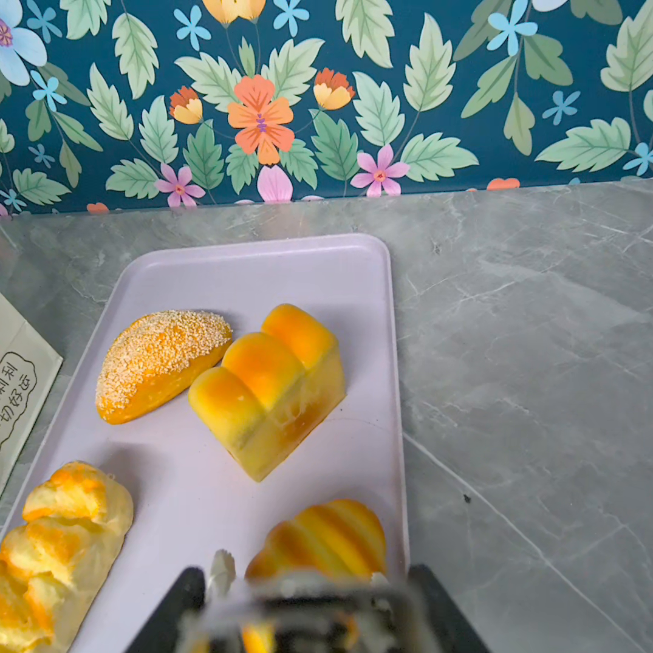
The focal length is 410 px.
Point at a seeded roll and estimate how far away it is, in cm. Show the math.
Position in the image: (159, 363)
Edges: (97, 408), (210, 313)
Span in the image = √((210 − 97)² + (408 − 313)²) = 148 px
True span ≈ 10.7 cm
Distance from the camera = focal length × true span ÷ span in the image = 410 × 10.7 ÷ 148 = 29.6 cm
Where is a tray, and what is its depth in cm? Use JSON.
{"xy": [261, 271], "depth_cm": 39.8}
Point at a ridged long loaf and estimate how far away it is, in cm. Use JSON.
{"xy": [36, 581], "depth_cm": 22.1}
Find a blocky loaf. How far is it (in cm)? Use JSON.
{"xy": [267, 384], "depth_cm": 23.8}
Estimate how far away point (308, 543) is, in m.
0.199
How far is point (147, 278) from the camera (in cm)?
42.0
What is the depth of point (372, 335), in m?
0.332
